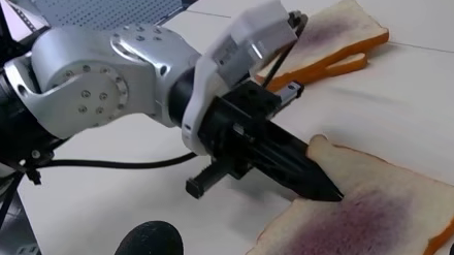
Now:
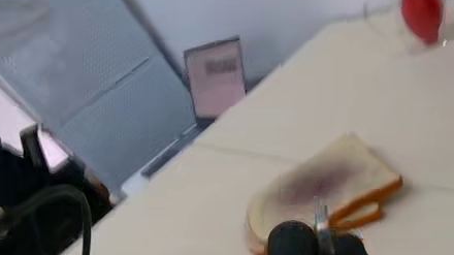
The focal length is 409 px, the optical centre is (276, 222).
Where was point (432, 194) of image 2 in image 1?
[411, 51]
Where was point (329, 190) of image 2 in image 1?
[324, 40]
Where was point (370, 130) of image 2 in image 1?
[365, 3]
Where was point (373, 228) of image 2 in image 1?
[357, 74]
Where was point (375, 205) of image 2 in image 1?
[361, 55]
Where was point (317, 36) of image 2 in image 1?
out of view
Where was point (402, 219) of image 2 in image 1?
[383, 68]
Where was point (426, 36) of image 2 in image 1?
out of view
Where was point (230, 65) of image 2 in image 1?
out of view
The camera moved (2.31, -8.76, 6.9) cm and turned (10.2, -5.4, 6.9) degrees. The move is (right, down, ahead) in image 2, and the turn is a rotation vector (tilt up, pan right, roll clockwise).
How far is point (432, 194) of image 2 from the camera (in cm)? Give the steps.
In image 1: (411, 51)
Lens distortion: small
Without the rotation = (411, 51) rotated by (-10.2, 5.4, -6.9) degrees = (429, 111)
Parallax in y = 111 - 194 = -83 px
Pixels from centre = 111 - 222 = -111 px
Depth = (focal length × move down - pixels from centre × move ahead) / parallax = (409 × (-8.76) - (-111) × 6.9) / (-83) = (-3582.84 - (-765.9)) / (-83) = -2816.94 / (-83) = 33.9 cm
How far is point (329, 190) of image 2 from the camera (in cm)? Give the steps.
In image 1: (324, 40)
Lens distortion: small
Without the rotation = (324, 40) rotated by (-10.2, 5.4, -6.9) degrees = (342, 113)
Parallax in y = 113 - 190 = -77 px
Pixels from centre = 113 - 222 = -109 px
Depth = (focal length × move down - pixels from centre × move ahead) / parallax = (409 × (-8.76) - (-109) × 6.9) / (-77) = (-3582.84 - (-752.1)) / (-77) = -2830.74 / (-77) = 36.8 cm
